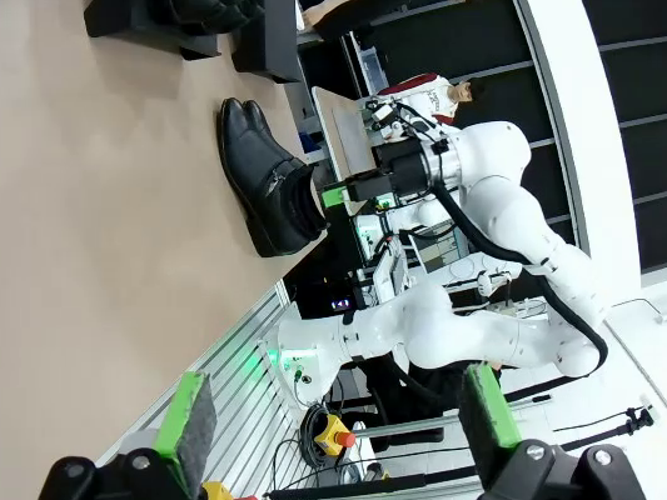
[request] Tell me which of pixel <317, 260> and pixel <282, 121> is more distant from the lens.
[reply] pixel <317, 260>
[request] Is pixel <33, 275> or is pixel <481, 178> the farther one from the camera?
[reply] pixel <481, 178>
[request] Would pixel <119, 10> be farther from the viewpoint than pixel <663, 349>?
[reply] no
[request] Estimate the distance between the camera and pixel <197, 221>. Use millimeters. A rough figure will do.
[reply] approx. 577 mm
[request] Give an estimate of the distance between pixel <33, 275> and pixel <282, 121>. Use millimeters. A rough figure will do.
[reply] approx. 779 mm
